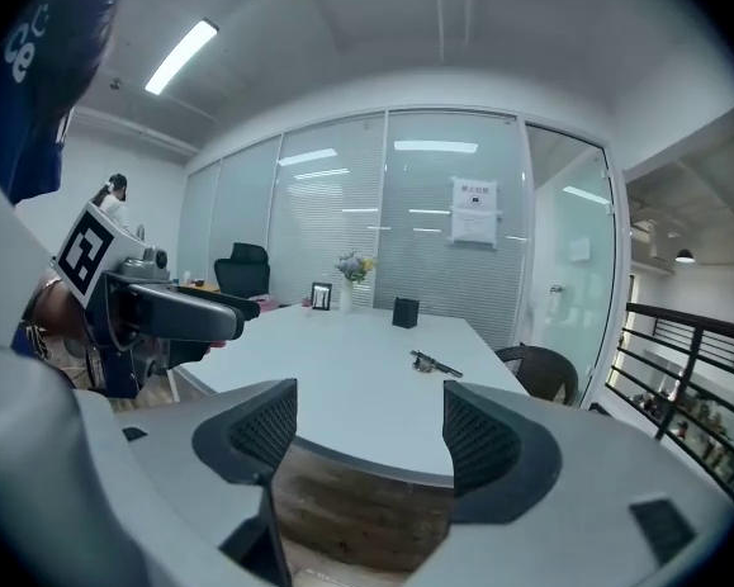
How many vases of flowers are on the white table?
Just one
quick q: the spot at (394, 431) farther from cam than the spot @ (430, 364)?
No.
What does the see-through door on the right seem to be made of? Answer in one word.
Glass
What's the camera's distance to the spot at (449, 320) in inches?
40.5 inches.
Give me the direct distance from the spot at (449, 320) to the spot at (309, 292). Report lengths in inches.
44.1 inches.
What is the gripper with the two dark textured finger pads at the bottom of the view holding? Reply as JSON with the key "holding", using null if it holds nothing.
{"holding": null}
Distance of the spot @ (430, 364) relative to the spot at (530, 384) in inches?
33.9 inches.
